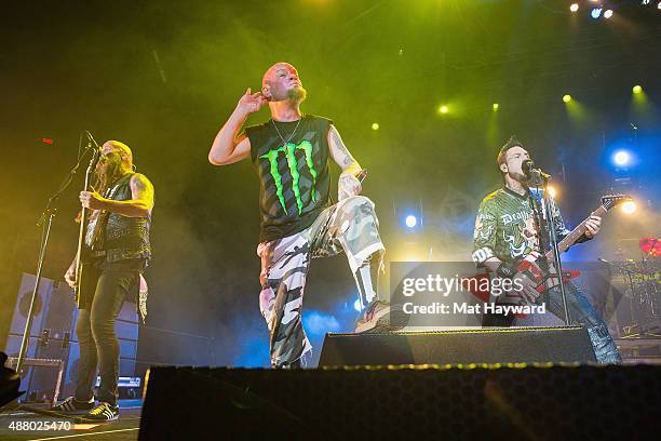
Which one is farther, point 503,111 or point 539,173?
point 503,111

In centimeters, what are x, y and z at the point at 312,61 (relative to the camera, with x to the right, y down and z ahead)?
(-21, -189, 521)

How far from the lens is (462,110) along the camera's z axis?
7.00 meters

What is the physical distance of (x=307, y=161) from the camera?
333 cm

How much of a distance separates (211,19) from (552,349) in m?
4.54

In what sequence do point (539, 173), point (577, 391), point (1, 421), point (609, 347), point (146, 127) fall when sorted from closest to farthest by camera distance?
point (577, 391) → point (1, 421) → point (609, 347) → point (539, 173) → point (146, 127)

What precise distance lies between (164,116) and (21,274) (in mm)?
2864

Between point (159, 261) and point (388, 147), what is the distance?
3752 mm

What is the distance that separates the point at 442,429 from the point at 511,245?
3784 mm

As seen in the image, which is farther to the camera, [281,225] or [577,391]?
[281,225]

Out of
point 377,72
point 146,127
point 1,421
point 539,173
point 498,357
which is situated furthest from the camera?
point 377,72

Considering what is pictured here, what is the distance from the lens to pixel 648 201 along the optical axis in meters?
7.79

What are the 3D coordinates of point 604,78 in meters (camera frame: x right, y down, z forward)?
(4.38, -2.27, 7.03)

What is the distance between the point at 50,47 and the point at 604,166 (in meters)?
7.87

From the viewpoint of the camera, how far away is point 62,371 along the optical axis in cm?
566

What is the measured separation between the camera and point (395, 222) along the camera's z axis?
24.3ft

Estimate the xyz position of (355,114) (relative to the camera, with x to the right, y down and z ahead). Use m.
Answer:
(0.34, -1.43, 5.90)

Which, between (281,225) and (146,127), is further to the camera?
(146,127)

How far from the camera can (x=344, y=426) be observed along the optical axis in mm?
571

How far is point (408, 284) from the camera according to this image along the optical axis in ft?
9.49

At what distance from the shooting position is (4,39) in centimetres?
390

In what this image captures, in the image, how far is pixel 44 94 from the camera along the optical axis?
4254 millimetres

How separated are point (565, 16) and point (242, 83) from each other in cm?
482
